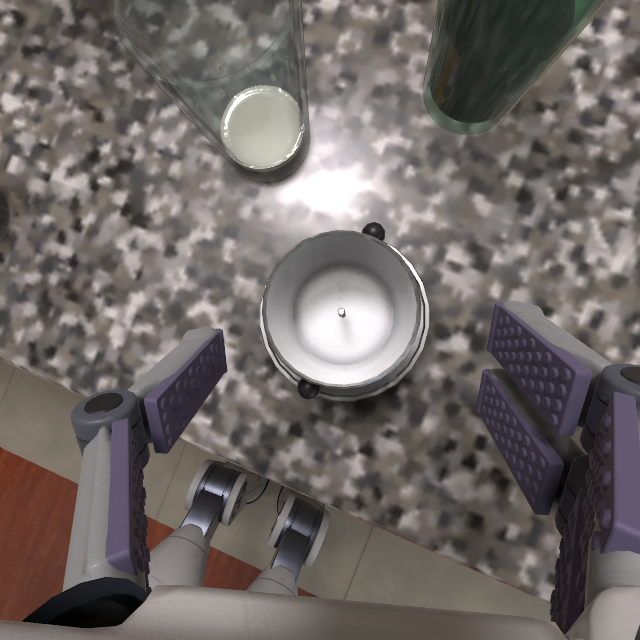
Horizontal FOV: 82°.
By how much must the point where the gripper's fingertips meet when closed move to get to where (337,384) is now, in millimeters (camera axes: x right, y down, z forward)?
(-3, 13, 35)

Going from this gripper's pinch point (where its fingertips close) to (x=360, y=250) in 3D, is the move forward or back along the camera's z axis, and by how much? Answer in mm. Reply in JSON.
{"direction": "forward", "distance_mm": 56}

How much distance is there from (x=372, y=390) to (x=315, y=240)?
0.11 meters

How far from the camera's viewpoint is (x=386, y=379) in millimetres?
228

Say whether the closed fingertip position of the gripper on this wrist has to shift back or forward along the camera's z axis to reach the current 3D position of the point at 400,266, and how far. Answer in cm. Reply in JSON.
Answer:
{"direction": "forward", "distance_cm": 3.7}

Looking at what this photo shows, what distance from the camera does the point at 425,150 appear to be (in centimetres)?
23.4

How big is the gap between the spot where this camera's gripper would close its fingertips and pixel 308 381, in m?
0.04

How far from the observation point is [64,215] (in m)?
0.25

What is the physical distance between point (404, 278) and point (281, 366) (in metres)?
0.10

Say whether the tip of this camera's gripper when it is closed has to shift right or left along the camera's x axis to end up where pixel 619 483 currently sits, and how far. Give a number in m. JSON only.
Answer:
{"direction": "right", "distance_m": 0.032}

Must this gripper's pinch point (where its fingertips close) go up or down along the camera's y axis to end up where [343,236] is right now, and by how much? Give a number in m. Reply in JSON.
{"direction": "up", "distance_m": 0.055}

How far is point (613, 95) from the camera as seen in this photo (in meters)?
0.23

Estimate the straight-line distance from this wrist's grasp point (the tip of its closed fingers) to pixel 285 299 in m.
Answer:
0.08

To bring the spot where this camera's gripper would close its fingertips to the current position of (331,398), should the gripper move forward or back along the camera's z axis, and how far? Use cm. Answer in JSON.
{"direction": "forward", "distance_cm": 9.9}

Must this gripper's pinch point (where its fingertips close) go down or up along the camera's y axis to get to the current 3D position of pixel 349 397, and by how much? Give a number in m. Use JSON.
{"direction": "down", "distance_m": 0.032}

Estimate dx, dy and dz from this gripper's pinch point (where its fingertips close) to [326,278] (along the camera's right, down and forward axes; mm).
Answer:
(-7, -41, 89)

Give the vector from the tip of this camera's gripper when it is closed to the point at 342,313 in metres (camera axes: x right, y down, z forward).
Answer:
(0.000, -0.020, 0.056)

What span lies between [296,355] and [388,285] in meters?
0.07

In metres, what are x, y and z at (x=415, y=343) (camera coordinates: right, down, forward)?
(0.059, 0.015, 0.227)

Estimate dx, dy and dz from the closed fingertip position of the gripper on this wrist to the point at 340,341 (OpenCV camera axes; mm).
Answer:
(1, -4, 87)
